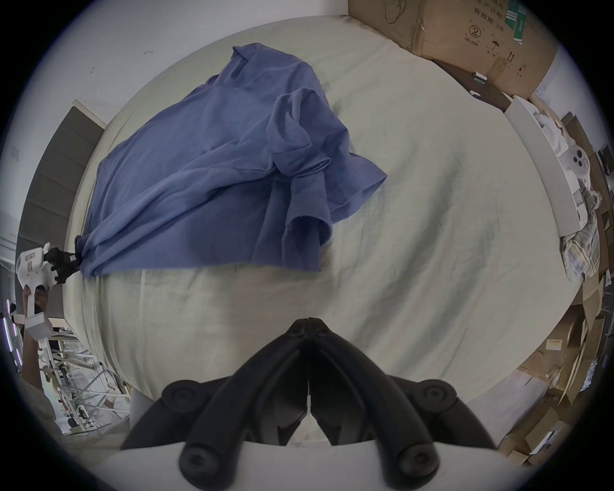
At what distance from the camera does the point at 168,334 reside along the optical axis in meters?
0.143

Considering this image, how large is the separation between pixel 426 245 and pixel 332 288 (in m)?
0.088

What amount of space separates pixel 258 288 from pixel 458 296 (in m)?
0.173

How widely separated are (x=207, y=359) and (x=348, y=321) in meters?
0.137

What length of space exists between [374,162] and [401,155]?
0.033 meters

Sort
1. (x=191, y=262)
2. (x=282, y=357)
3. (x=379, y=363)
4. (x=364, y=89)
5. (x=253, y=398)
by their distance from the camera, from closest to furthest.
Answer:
1. (x=253, y=398)
2. (x=282, y=357)
3. (x=379, y=363)
4. (x=191, y=262)
5. (x=364, y=89)

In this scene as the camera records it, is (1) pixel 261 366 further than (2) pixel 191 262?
No

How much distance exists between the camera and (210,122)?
0.184 meters

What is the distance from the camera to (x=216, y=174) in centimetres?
14.6

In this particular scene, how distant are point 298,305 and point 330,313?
0.083 ft

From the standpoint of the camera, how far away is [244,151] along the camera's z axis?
153mm

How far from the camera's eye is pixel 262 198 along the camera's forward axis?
0.153 m

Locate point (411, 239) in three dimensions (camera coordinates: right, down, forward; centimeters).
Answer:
(8.6, -0.5, 13.4)

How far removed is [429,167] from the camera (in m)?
0.144

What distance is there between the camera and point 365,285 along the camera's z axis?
0.132m

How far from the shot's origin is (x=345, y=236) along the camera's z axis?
0.141 metres

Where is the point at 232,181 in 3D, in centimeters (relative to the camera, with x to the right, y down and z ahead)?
(-6.7, -5.9, 15.0)

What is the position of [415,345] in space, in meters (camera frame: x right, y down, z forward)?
(0.088, 0.081, 0.116)

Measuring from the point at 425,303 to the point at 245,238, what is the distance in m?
0.158

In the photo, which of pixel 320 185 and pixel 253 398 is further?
pixel 320 185

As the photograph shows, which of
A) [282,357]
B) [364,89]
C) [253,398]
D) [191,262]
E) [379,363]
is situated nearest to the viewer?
[253,398]

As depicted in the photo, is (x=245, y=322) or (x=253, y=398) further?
(x=245, y=322)

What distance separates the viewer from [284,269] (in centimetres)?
14.2
